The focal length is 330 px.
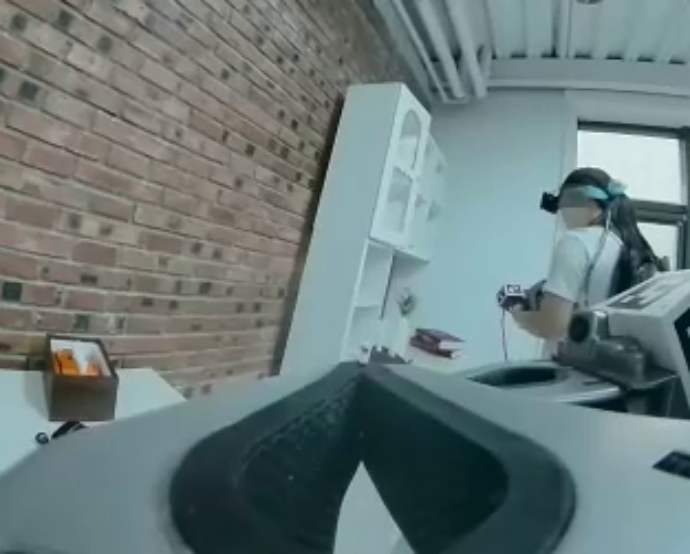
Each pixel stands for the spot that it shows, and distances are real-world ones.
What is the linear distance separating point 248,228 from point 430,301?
158.6cm

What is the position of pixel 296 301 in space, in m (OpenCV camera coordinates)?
(-0.211, 0.108, 1.470)

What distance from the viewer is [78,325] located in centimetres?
71.8

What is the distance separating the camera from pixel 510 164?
214.4 centimetres

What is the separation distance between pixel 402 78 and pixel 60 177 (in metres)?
2.01

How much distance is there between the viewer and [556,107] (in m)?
1.99

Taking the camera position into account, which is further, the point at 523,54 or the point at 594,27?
the point at 523,54

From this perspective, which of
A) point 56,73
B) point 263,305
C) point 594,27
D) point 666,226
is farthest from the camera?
point 666,226

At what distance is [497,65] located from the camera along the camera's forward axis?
2.10m

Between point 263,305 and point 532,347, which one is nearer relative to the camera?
point 263,305

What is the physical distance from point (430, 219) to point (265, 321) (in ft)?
4.20

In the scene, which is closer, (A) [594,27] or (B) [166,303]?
(B) [166,303]

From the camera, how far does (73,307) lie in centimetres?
70.0

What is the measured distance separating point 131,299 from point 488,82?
2.63 metres

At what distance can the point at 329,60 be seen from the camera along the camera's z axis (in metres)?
1.25

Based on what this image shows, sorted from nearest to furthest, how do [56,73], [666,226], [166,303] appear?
[56,73] < [166,303] < [666,226]

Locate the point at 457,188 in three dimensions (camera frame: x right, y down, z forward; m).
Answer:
(0.831, -0.629, 2.303)

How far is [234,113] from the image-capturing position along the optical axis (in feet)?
3.10

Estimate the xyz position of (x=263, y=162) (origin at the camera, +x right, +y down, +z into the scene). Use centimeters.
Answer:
(-29.3, -39.8, 111.0)

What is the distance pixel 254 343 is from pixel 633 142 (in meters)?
2.92

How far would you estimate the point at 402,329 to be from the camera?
1480mm

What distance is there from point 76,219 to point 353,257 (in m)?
0.90

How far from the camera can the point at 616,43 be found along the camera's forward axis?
1.52m
